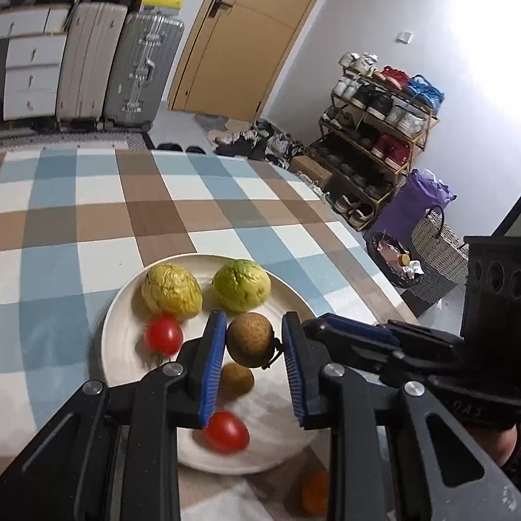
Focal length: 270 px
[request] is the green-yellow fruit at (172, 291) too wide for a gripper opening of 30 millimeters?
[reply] yes
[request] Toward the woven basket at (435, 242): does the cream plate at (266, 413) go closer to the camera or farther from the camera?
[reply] farther
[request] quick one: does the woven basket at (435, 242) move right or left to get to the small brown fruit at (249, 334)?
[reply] left
